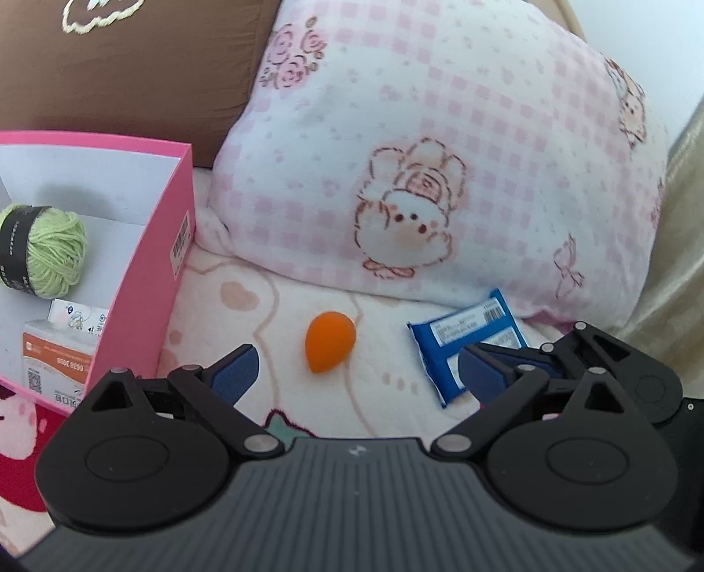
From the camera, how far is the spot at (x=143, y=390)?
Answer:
From the viewpoint of this photo, the spot at (x=143, y=390) is 7.7 cm away.
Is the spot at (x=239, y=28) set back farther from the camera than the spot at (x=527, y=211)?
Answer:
No
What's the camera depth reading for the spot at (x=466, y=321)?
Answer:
The spot at (x=466, y=321) sits 30.7 cm from the camera.
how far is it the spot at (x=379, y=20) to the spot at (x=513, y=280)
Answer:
The straight-line distance between the spot at (x=379, y=20) and the spot at (x=513, y=280) is 30.1 cm.
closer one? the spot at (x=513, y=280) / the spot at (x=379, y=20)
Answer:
Depth-wise, of the spot at (x=513, y=280) and the spot at (x=379, y=20), the nearer is the spot at (x=379, y=20).
